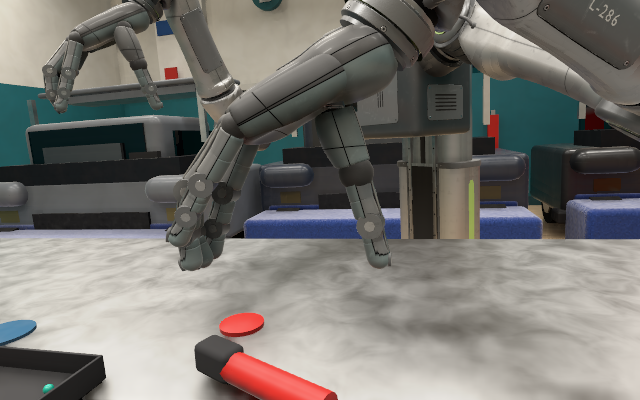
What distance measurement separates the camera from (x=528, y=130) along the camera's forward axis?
16.407ft

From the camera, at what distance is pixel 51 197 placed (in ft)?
10.504

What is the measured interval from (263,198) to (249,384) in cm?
322.6

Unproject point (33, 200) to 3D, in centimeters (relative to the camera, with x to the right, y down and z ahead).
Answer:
(-235.3, 0.4, 325.0)

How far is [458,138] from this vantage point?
1.027 m

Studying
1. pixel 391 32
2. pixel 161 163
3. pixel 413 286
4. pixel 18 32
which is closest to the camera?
pixel 391 32

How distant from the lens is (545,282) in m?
0.561

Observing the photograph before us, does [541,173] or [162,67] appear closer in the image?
[541,173]

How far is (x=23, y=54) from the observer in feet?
15.468

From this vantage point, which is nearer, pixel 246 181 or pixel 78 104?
pixel 246 181

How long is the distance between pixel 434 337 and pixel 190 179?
1.046ft

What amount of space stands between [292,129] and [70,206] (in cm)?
349.0

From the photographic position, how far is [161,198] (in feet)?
9.280

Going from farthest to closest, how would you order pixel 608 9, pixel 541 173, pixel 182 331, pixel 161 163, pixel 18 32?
pixel 18 32, pixel 541 173, pixel 161 163, pixel 182 331, pixel 608 9

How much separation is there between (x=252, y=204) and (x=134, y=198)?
3.128ft

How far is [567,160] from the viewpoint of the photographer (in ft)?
10.271

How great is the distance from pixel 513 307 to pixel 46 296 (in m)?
0.687

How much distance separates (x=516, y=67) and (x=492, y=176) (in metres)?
2.539

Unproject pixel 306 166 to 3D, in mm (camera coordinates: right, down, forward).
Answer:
(-113, -281, 3316)

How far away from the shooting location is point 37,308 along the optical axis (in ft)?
1.905

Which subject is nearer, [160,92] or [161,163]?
[161,163]

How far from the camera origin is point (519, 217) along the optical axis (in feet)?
8.711

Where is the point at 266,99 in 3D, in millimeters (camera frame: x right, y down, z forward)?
(-32, -59, 234)
